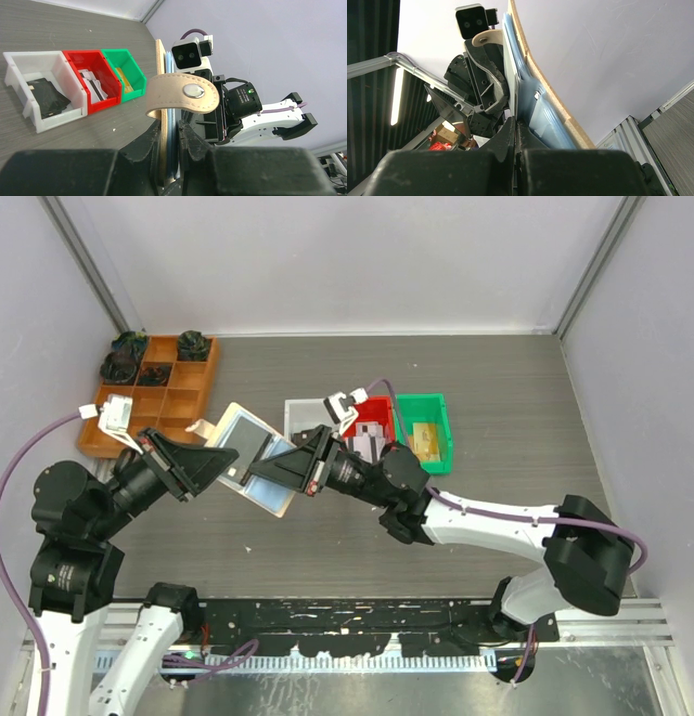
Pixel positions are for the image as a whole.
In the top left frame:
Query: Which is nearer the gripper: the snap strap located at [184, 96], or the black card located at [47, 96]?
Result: The snap strap
